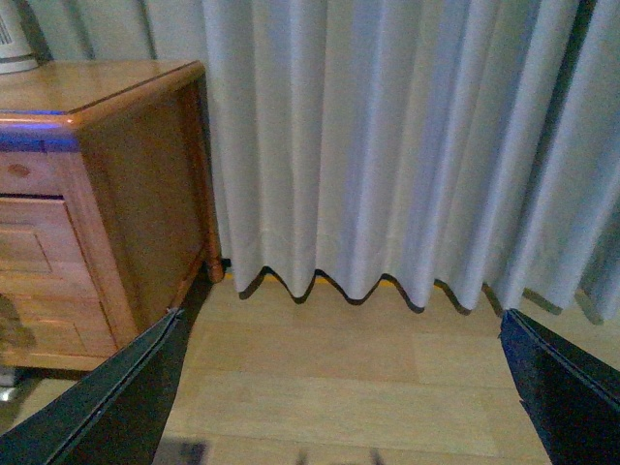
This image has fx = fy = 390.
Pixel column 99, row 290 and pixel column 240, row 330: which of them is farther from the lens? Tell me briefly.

Pixel column 240, row 330 is farther.

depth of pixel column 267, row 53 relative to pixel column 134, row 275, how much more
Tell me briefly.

Roughly 12.2 centimetres farther from the camera.

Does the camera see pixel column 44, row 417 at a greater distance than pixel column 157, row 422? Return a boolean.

false

